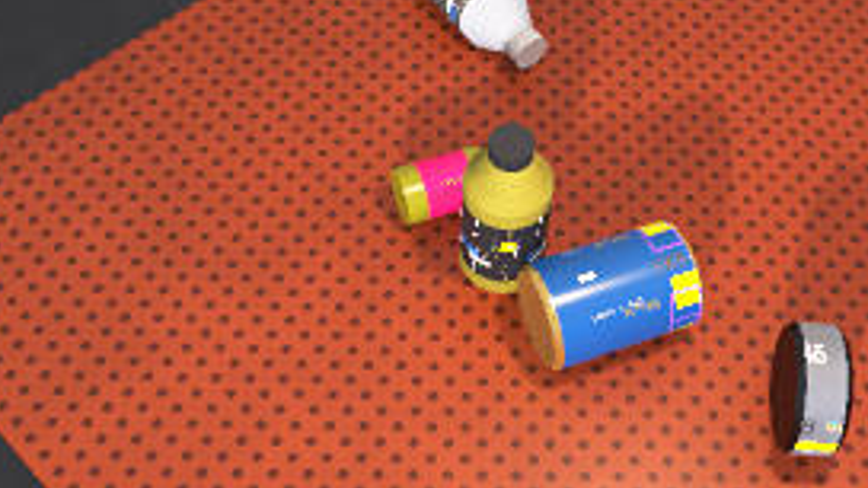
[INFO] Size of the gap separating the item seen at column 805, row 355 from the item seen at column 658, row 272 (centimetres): 5.2 cm
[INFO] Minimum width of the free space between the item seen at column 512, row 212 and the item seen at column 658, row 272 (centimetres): 0.7 cm
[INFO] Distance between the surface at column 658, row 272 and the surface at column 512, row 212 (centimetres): 10.5 cm
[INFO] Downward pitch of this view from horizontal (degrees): 57 degrees
